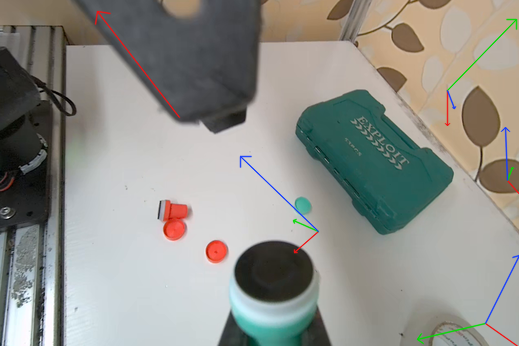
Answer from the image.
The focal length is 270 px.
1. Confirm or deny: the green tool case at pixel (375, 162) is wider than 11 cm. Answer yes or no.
Yes
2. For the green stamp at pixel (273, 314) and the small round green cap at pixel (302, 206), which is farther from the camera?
The small round green cap
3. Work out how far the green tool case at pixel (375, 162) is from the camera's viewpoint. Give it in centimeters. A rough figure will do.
Approximately 45 cm
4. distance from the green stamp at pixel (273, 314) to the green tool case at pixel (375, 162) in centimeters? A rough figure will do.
Approximately 41 cm
